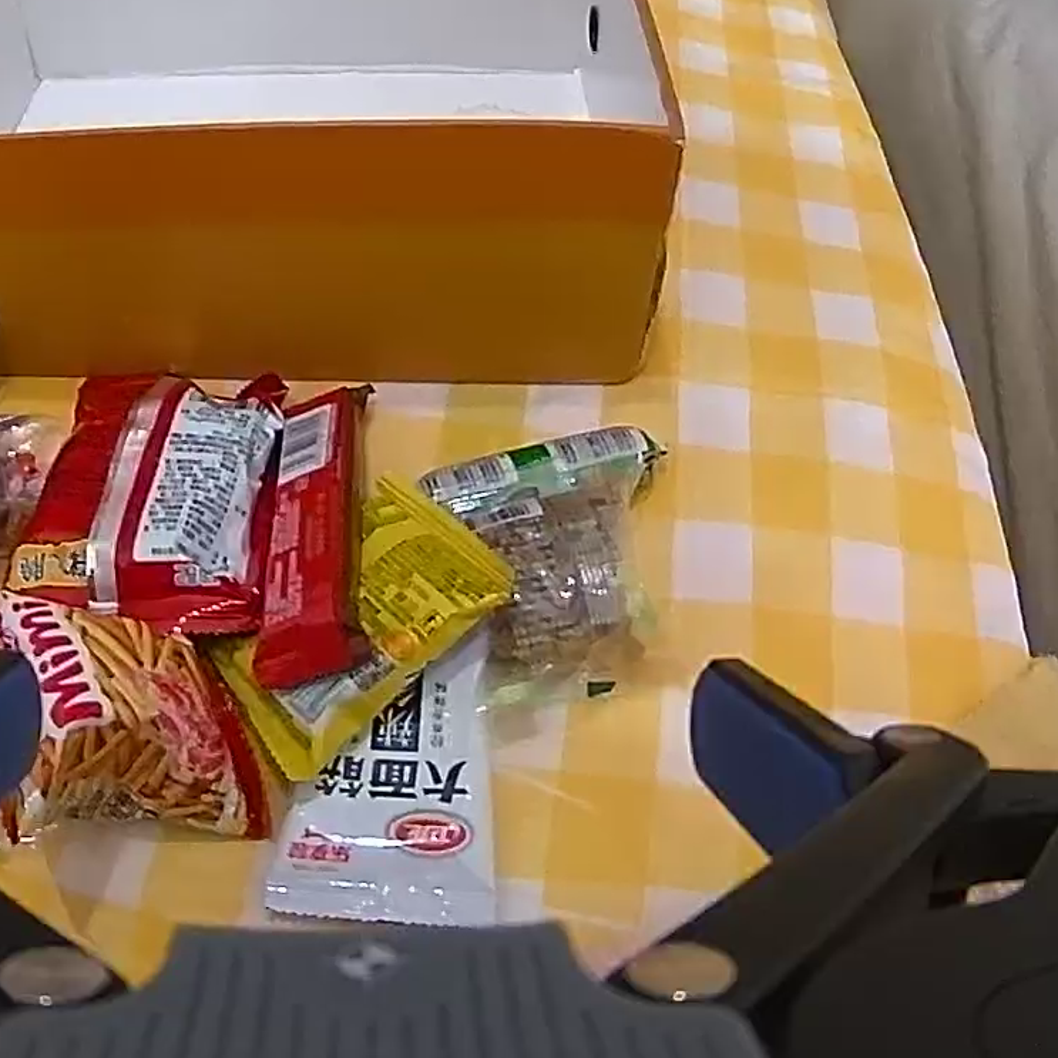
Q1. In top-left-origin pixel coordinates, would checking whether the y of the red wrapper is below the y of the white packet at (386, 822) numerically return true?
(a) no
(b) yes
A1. (b)

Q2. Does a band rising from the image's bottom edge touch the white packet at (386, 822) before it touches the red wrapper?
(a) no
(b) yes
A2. (b)

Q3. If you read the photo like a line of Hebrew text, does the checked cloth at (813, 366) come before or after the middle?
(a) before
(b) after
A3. (a)

